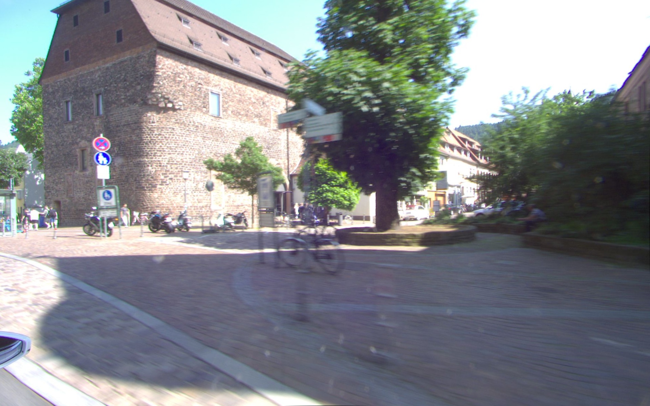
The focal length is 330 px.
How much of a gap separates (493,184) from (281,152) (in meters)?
24.7

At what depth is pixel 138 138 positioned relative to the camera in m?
28.0

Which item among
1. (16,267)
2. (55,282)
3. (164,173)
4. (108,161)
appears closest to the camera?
(55,282)

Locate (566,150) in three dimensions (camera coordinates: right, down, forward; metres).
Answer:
(6.31, -1.47, 8.71)

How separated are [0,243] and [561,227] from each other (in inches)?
775

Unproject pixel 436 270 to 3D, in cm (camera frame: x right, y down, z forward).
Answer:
(233, 124, 695)

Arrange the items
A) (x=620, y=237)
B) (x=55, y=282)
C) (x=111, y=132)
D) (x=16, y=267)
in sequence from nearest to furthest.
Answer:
(x=55, y=282)
(x=620, y=237)
(x=16, y=267)
(x=111, y=132)

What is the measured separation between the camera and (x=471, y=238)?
11.6 meters

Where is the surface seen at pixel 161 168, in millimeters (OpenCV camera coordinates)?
(-13671, -3281, 27829)

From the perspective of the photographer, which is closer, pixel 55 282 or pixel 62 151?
pixel 55 282

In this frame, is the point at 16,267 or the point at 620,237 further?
the point at 16,267

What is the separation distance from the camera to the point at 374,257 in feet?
28.5

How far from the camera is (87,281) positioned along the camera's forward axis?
6.67 meters

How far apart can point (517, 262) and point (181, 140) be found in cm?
2760

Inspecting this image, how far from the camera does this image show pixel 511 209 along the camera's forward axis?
16566 millimetres

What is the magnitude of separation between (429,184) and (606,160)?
6.22 metres

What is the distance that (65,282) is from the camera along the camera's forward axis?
6.63m

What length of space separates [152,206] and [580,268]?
28720 millimetres

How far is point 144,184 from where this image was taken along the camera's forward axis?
27.9 m

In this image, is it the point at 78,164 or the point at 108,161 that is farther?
the point at 78,164

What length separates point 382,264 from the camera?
26.0ft

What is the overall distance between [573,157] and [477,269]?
521 cm

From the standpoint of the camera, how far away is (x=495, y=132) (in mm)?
18440
